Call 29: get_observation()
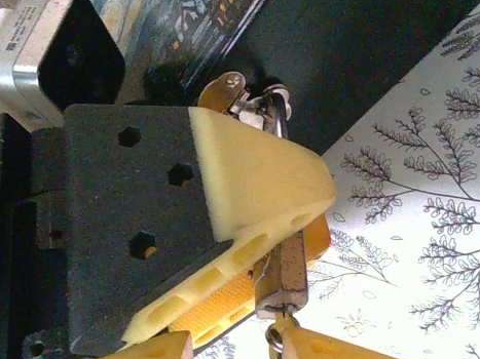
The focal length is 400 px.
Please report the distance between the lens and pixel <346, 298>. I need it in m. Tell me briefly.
Pixel <346, 298> appears at a camera distance of 0.178 m.
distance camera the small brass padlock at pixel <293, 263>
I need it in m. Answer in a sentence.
The small brass padlock at pixel <293, 263> is at a depth of 0.101 m.
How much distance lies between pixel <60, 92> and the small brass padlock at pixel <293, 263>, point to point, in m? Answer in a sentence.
The Euclidean distance from pixel <60, 92> to the small brass padlock at pixel <293, 263> measures 0.097 m.
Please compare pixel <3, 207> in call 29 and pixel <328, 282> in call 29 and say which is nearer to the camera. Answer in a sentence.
Pixel <3, 207> in call 29 and pixel <328, 282> in call 29 differ in depth, and the closer of them is pixel <3, 207> in call 29.
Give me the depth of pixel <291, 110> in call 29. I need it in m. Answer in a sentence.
Judging by eye, pixel <291, 110> in call 29 is 0.152 m from the camera.
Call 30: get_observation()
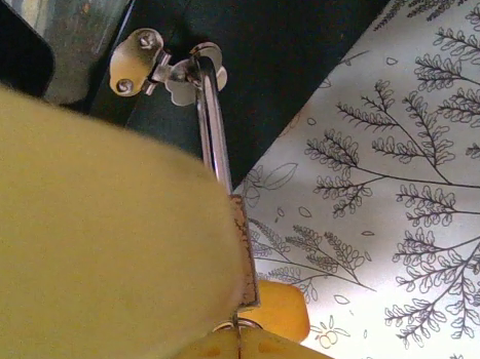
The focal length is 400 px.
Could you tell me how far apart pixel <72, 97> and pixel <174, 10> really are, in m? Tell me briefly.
The Euclidean distance from pixel <72, 97> to pixel <174, 10> measures 0.053 m.
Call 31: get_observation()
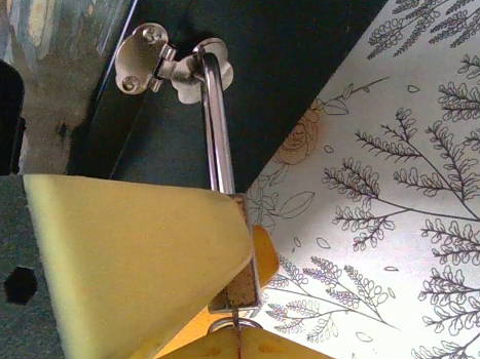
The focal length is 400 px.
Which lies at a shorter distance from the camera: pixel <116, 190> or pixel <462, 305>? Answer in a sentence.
Of pixel <116, 190> and pixel <462, 305>, the one in front from the camera's view is pixel <116, 190>.
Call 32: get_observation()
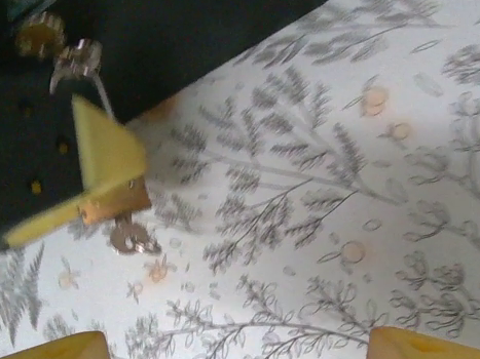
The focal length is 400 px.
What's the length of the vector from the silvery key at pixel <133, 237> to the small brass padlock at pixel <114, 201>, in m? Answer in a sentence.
The actual distance between the silvery key at pixel <133, 237> and the small brass padlock at pixel <114, 201> is close to 0.021 m.
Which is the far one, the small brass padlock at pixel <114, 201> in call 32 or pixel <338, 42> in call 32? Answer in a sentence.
Out of the small brass padlock at pixel <114, 201> in call 32 and pixel <338, 42> in call 32, the one further from the camera is pixel <338, 42> in call 32.
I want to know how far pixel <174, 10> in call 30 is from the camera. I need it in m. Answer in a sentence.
Pixel <174, 10> in call 30 lies at roughly 0.126 m from the camera.
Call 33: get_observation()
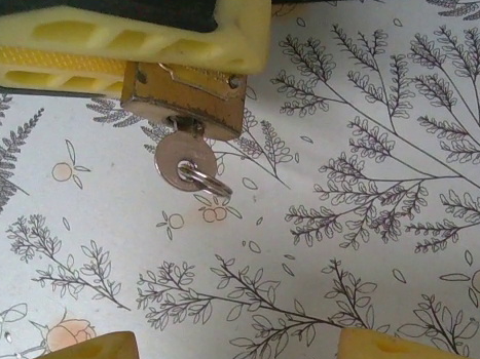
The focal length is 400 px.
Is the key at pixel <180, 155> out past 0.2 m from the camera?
nope
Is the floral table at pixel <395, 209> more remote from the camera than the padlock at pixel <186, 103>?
yep
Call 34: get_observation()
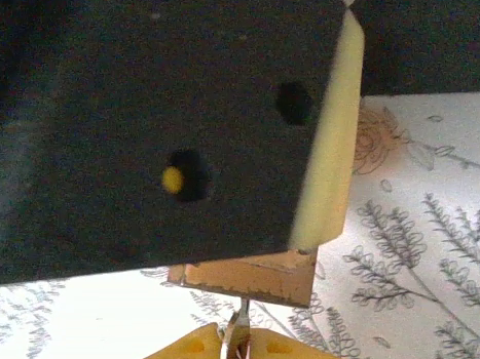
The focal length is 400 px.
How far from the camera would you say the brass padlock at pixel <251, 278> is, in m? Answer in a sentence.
From the viewpoint of this photo, the brass padlock at pixel <251, 278> is 0.078 m away.
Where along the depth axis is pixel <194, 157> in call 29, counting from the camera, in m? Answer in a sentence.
Pixel <194, 157> in call 29 lies at roughly 0.090 m from the camera.
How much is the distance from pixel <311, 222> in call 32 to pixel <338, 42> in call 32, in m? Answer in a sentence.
The distance from pixel <311, 222> in call 32 to pixel <338, 42> in call 32 is 0.088 m.
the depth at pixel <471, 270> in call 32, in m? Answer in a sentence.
In camera coordinates, pixel <471, 270> in call 32 has a depth of 0.146 m.
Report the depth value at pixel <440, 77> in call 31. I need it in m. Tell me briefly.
Pixel <440, 77> in call 31 sits 0.128 m from the camera.
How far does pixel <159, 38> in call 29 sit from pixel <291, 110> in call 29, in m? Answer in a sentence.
The real-world distance between pixel <291, 110> in call 29 and pixel <159, 38> in call 29 is approximately 0.057 m.
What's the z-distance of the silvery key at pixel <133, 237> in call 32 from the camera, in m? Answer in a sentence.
Measured from the camera, the silvery key at pixel <133, 237> in call 32 is 0.180 m away.
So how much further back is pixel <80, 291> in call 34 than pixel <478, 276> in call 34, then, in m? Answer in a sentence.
The front-to-back separation from pixel <478, 276> in call 34 back to pixel <80, 291> in call 34 is 0.027 m.
